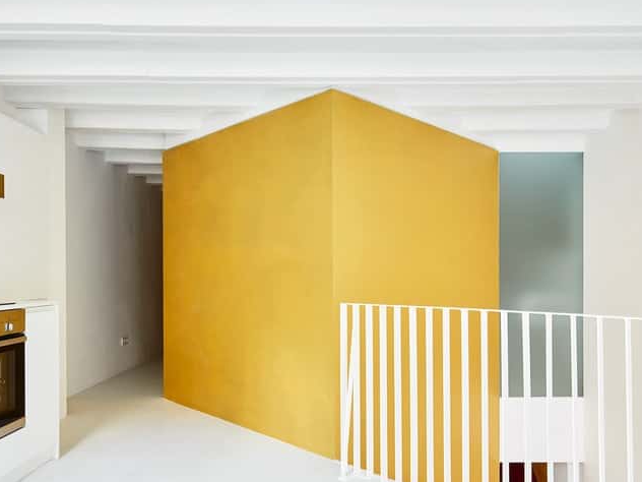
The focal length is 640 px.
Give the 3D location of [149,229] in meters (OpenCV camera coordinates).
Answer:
(-2.40, -0.17, 8.97)

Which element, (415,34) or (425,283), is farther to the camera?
(425,283)

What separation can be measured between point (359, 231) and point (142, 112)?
225 cm

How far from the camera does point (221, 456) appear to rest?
163 inches

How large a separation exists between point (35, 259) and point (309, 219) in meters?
2.04

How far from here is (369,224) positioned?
4.51 metres

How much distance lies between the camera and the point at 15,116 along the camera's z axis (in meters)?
4.88

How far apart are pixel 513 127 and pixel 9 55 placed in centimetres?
377

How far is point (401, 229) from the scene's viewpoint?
4753 millimetres

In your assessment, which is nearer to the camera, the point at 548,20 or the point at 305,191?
the point at 548,20

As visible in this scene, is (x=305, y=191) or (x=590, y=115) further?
(x=590, y=115)

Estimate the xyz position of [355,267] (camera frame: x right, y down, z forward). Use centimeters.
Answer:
(24, 18, 438)

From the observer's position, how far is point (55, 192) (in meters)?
5.18

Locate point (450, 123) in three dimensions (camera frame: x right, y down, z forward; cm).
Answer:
(107, -96, 518)

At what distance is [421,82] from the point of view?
13.3ft

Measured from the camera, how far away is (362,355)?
4.42 meters

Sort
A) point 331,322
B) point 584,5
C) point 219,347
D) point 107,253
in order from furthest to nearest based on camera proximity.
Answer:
1. point 107,253
2. point 219,347
3. point 331,322
4. point 584,5

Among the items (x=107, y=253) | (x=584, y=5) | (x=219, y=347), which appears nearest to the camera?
(x=584, y=5)

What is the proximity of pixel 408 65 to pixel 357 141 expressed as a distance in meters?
0.78

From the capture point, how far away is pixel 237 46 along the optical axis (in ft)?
12.2

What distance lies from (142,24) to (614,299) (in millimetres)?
4507

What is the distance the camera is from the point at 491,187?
5629 millimetres

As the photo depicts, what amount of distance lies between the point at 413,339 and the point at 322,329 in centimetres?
103
